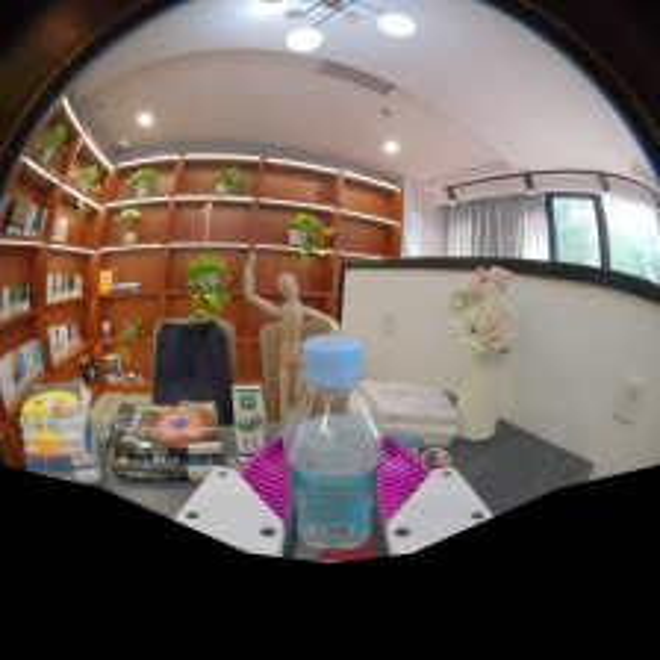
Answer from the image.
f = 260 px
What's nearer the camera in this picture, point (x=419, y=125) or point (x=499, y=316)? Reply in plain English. Looks like point (x=499, y=316).
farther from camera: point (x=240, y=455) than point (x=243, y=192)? Nope.
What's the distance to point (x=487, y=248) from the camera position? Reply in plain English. About 2.26 metres.
